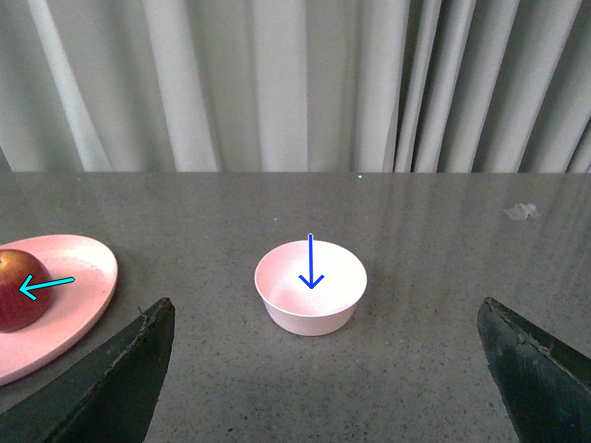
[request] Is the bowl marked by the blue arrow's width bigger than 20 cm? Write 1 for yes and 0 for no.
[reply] 0
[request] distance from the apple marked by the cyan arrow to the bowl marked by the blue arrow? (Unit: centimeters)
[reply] Approximately 30.9 cm
